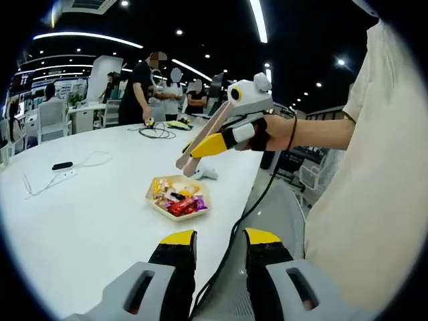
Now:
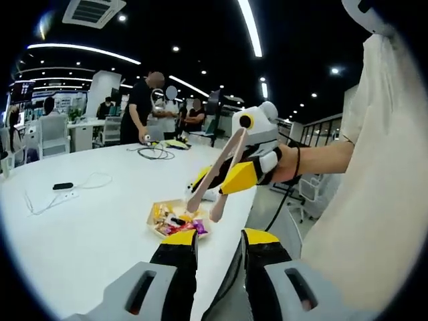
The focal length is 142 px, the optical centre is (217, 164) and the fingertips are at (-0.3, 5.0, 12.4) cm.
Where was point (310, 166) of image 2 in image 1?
[308, 139]
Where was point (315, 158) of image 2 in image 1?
[313, 131]
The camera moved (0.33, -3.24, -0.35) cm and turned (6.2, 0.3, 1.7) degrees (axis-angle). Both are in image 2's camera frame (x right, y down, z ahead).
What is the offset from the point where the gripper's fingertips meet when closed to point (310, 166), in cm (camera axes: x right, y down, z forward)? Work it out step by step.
Match in image 1: (308, 139)
Lens distortion: too large to triangulate
Depth ≈ 24.6 cm
Right of the camera ≈ 19.2 cm
Down from the camera ≈ 0.5 cm
Offset = (right, down, depth) - fingertips = (19.2, 0.5, 24.6) - (-0.3, 5.0, 12.4) = (19.5, -4.5, 12.2) cm
Between the fingers? no
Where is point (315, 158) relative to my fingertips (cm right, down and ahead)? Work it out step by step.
Match in image 1: (313, 131)
Lens distortion: too large to triangulate
Depth ≈ 24.2 cm
Right of the camera ≈ 20.2 cm
Down from the camera ≈ -1.3 cm
Offset = (right, down, depth) - fingertips = (20.2, -1.3, 24.2) - (-0.3, 5.0, 12.4) = (20.5, -6.3, 11.8) cm
Between the fingers? no
